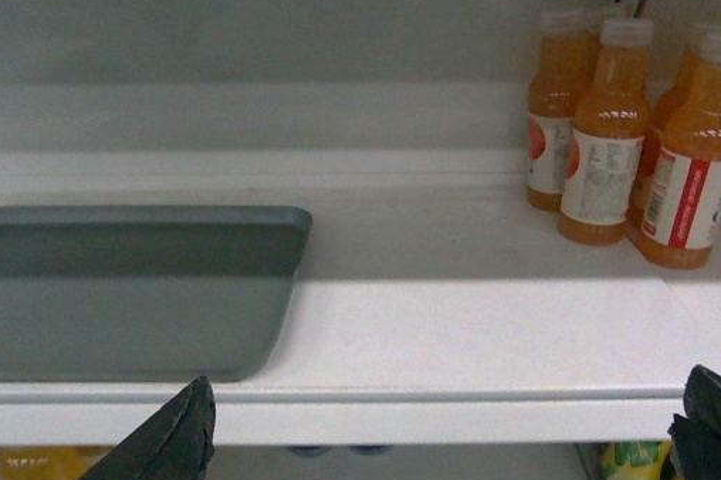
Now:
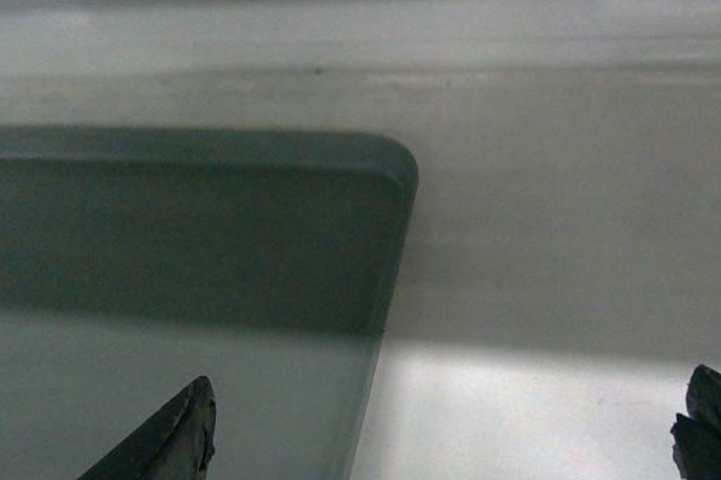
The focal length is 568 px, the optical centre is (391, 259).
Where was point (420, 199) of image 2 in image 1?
[313, 236]
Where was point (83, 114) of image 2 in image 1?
[98, 204]
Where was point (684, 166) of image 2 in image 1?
[441, 223]
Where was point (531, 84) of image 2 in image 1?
[370, 193]
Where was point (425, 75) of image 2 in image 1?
[313, 188]
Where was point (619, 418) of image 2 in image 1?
[402, 296]
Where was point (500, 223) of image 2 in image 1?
[353, 243]
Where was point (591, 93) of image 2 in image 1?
[400, 197]
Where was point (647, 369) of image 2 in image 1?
[416, 283]
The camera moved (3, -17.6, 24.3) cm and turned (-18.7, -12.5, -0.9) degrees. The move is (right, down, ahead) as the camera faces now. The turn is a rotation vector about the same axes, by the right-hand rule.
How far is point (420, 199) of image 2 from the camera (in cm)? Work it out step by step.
Match in image 1: (313, 236)
Lens distortion: small
Without the rotation = (313, 236) rotated by (18.7, 12.5, 0.9) degrees = (439, 40)
Parallax in y = 40 - 199 = -159 px
Pixels from centre = 40 - 259 = -219 px
Depth = (focal length * move down - pixels from centre * move ahead) / parallax = (568 * (-17.6) - (-219) * 24.3) / (-159) = (-9996.8 - (-5321.7)) / (-159) = -4675.1 / (-159) = 29.4 cm
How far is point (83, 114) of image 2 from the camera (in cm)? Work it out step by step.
Match in image 1: (98, 204)
Lens distortion: small
Without the rotation = (98, 204) rotated by (18.7, 12.5, 0.9) degrees = (226, 13)
Parallax in x = 226 - 83 = 143 px
Pixels from centre = 226 - 391 = -165 px
Depth = (focal length * move right - pixels from centre * move ahead) / parallax = (568 * 3 - (-165) * 24.3) / 143 = (1704 - (-4009.5)) / 143 = 5713.5 / 143 = 40.0 cm
